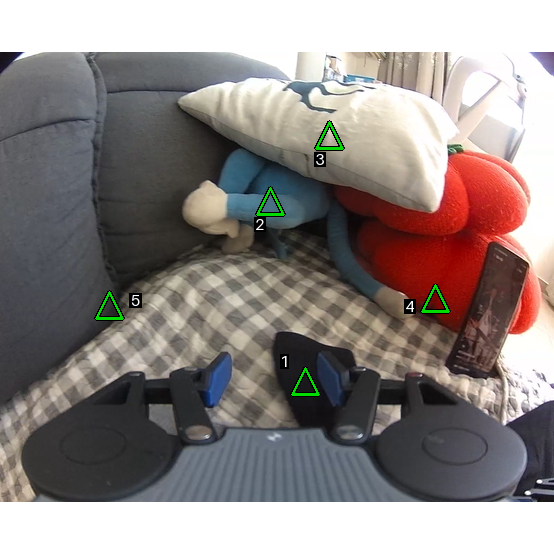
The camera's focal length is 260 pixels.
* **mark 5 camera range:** 29 cm.
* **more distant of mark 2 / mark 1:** Mark 2.
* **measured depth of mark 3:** 24 cm.
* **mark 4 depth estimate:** 29 cm.
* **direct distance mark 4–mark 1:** 21 cm.
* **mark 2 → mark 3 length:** 11 cm.
